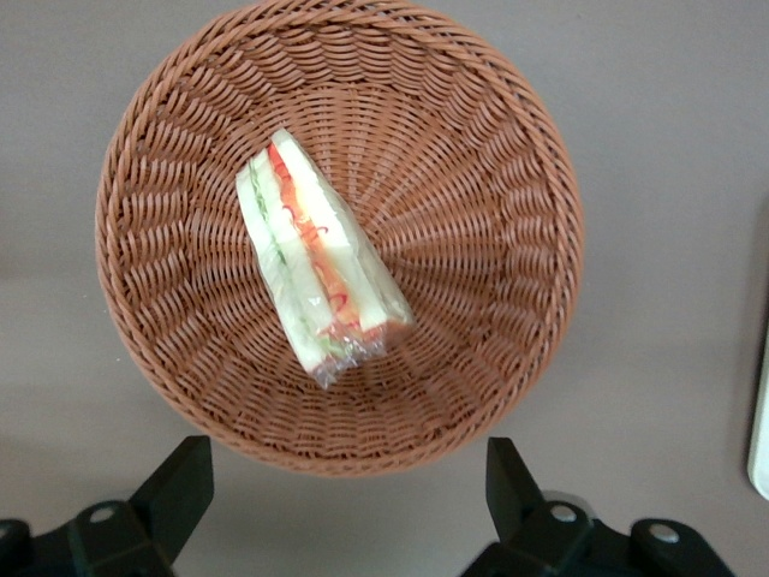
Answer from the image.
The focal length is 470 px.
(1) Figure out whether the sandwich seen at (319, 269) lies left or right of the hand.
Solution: Left
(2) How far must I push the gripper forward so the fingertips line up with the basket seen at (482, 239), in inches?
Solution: 6in
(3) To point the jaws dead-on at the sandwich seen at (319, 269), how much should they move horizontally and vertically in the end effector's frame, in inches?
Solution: Left by 1in, up by 2in
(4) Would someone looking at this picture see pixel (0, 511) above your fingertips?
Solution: No
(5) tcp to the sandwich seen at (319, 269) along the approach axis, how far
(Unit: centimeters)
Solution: 7cm
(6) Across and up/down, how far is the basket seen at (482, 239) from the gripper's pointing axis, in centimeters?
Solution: Right by 8cm, up by 6cm
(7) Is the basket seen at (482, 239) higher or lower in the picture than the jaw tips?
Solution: Higher
